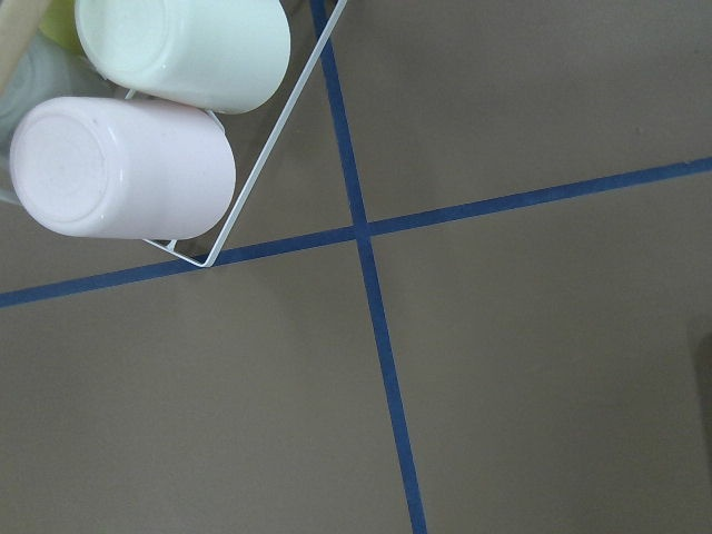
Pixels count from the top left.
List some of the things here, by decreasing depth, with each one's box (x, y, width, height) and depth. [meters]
white cup: [76, 0, 214, 113], 0.240 m
white cup: [10, 97, 226, 142], 0.210 m
wooden stick: [0, 0, 51, 95], 0.201 m

